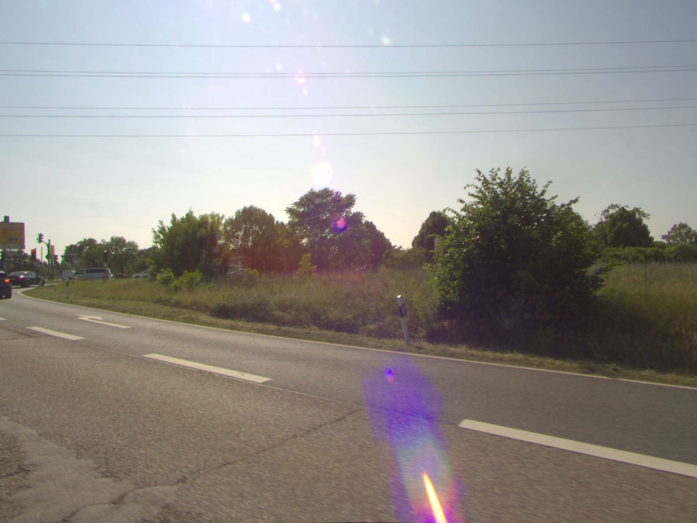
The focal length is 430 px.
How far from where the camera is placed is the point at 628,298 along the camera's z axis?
9963 mm

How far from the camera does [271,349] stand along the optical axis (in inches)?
343

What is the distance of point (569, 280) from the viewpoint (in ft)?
31.8

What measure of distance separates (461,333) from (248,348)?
17.0 feet

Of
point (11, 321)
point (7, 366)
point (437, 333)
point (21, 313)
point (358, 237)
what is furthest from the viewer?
point (358, 237)

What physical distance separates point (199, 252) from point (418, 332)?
36.1 meters

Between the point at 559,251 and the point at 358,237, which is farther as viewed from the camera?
the point at 358,237

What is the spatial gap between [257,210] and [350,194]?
1186cm

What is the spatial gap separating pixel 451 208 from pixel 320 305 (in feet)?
16.5

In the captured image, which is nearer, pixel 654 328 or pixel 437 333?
pixel 654 328

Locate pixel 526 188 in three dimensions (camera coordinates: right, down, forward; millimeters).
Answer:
(4713, -1871, 11284)

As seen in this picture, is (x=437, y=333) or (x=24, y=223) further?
(x=24, y=223)

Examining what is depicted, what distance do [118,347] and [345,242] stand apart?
38.7m

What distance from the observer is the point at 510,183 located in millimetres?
11126

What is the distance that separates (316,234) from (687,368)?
41634mm

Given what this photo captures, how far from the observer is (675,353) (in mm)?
7988

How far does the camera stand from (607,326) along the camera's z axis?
9.53 m

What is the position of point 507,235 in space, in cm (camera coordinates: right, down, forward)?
(405, -64, 1079)

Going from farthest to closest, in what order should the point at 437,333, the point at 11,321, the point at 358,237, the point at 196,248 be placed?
the point at 358,237, the point at 196,248, the point at 11,321, the point at 437,333

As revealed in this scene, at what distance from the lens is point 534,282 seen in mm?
9247

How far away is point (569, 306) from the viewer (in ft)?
30.4

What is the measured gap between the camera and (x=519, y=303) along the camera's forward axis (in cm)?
974

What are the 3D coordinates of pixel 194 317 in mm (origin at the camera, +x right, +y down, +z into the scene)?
(-4817, 1696, 13500)
